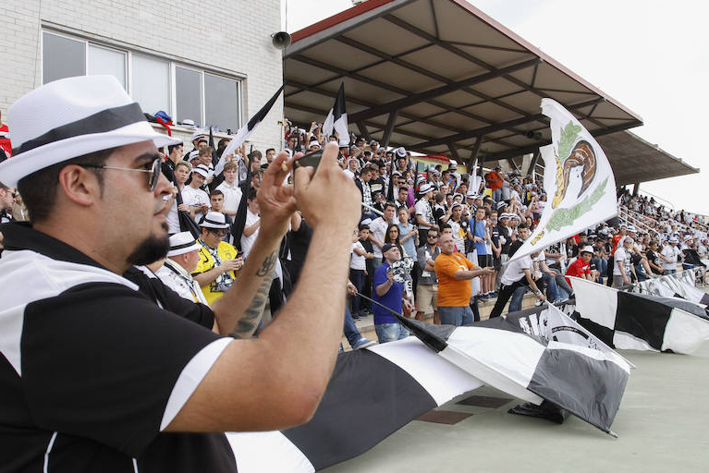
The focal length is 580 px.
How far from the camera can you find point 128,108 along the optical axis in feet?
4.37

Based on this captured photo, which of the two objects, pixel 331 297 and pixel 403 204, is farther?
pixel 403 204

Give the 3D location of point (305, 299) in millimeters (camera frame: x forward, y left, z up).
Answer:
(1096, 93, -120)

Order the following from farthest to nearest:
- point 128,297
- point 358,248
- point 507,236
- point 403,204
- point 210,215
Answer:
point 507,236 > point 403,204 > point 358,248 > point 210,215 > point 128,297

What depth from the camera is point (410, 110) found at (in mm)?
22573

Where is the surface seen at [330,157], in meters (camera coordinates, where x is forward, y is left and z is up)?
(1.32, 0.05, 0.18)

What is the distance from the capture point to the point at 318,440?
12.5 ft

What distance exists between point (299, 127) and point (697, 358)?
1821cm

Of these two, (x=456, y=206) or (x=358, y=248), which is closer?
(x=358, y=248)

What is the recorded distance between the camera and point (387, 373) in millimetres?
4611

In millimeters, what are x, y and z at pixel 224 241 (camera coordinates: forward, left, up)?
(6719, 1510, -58)

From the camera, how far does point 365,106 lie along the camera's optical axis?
2156 centimetres

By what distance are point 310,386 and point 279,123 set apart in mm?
12753

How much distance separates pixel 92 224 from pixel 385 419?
3.43m

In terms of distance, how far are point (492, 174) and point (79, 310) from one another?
21010 mm

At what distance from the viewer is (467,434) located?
4.80m

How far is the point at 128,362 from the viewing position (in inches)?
39.0

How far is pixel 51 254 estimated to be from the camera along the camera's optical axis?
1.13m

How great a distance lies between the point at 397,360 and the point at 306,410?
12.6 ft

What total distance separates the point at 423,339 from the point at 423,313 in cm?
405

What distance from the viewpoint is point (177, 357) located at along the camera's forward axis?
100cm

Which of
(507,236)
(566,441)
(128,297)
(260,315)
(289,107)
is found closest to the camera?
(128,297)
